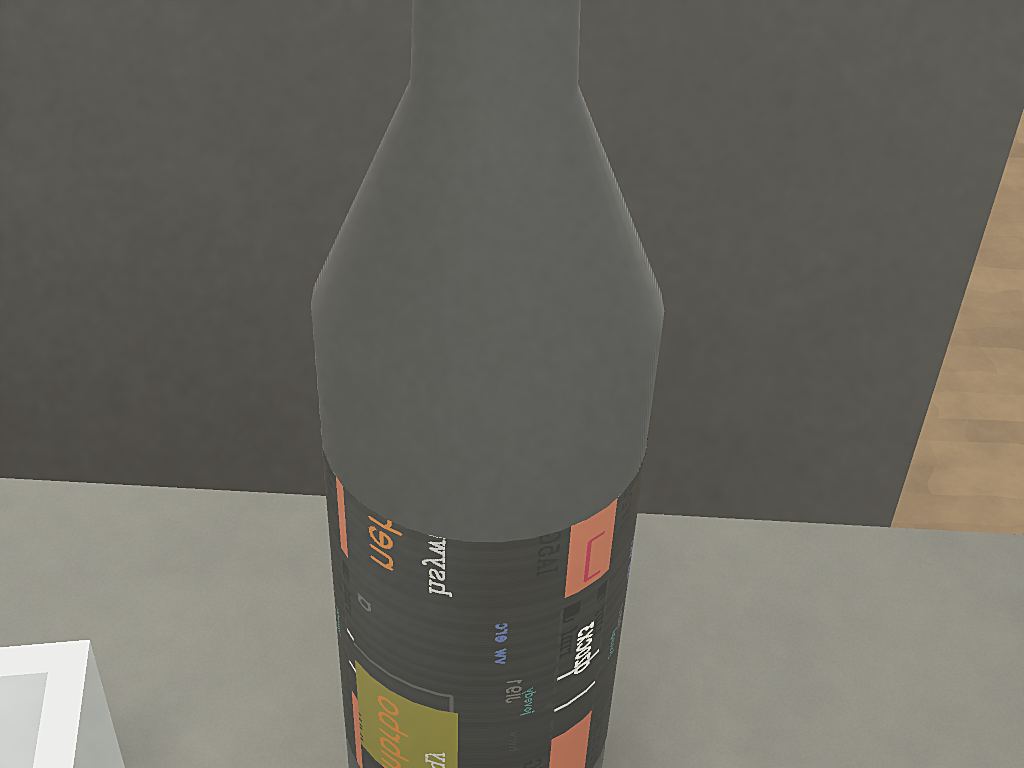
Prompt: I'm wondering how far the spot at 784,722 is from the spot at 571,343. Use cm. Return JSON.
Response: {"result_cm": 22.1}

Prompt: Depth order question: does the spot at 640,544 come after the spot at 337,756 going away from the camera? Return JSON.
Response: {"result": true}

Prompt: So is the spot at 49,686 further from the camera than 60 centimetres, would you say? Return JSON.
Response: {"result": false}

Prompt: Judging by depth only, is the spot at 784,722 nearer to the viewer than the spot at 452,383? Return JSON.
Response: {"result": false}

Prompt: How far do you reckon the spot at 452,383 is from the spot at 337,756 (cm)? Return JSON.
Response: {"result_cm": 20.0}

